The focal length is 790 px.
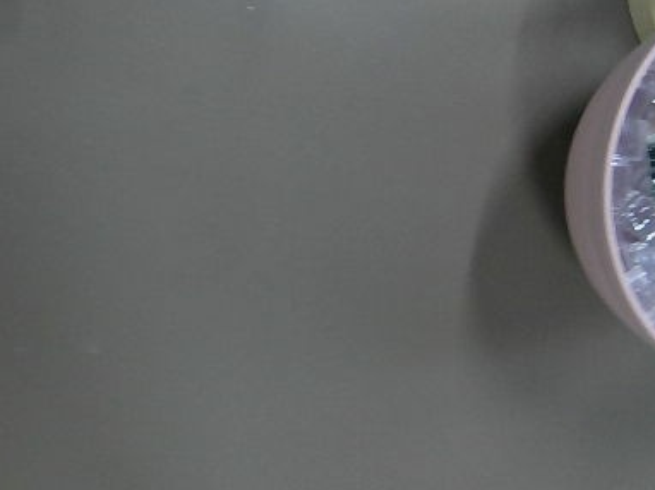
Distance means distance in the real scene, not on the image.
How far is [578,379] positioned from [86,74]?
334mm

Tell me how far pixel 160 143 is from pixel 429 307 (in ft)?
0.582

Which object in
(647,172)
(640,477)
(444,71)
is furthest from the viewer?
(640,477)

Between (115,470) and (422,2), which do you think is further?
(422,2)

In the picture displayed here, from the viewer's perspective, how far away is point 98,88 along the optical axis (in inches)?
15.78

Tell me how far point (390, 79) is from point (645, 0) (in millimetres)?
163

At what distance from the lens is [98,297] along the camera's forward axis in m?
0.408

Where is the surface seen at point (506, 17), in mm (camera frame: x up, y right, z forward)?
(131, 103, 459)

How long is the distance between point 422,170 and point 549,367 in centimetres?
14.2

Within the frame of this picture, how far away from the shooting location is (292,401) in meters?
0.441

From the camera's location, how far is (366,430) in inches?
17.84

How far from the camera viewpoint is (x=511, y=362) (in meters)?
0.475

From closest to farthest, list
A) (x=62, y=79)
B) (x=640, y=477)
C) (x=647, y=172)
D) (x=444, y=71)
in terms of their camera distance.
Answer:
1. (x=62, y=79)
2. (x=647, y=172)
3. (x=444, y=71)
4. (x=640, y=477)

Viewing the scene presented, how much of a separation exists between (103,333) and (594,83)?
31.7cm

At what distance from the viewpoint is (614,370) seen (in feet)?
1.620

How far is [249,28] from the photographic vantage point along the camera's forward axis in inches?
16.52

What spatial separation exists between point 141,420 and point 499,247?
0.224m

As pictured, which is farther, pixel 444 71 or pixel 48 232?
pixel 444 71

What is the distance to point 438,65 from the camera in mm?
450

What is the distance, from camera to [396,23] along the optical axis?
442mm

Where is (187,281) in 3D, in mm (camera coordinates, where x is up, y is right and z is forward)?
(-20, -74, 420)

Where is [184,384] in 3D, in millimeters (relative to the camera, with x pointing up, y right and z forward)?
(-75, -77, 424)

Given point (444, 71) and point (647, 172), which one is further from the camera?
point (444, 71)
